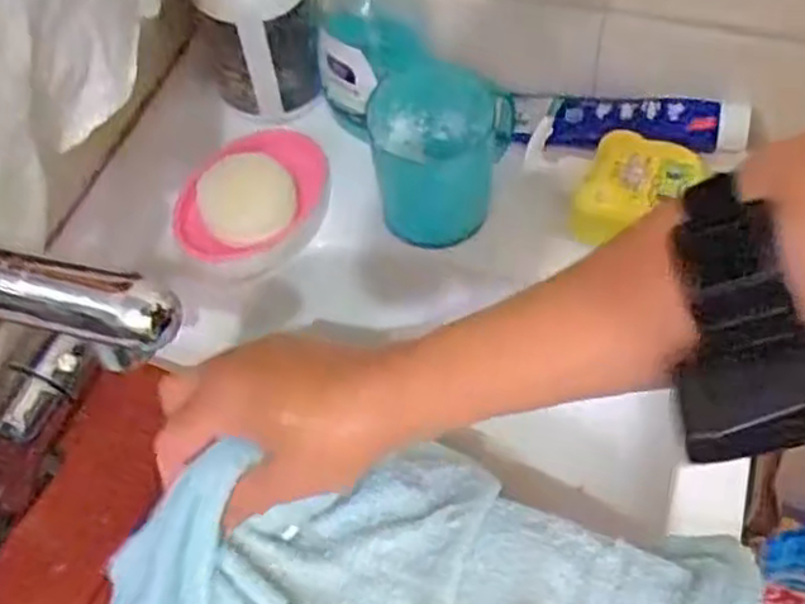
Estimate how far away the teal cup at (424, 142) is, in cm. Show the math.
Opposite edges: (431, 57), (431, 249)
Real size ≈ 12.9 cm
Size in the image = 249 - 57 = 192 px
Focal length ≈ 840 px
Distance from the camera = focal length * real size / size in the image = 840 * 12.9 / 192 = 56.4 cm
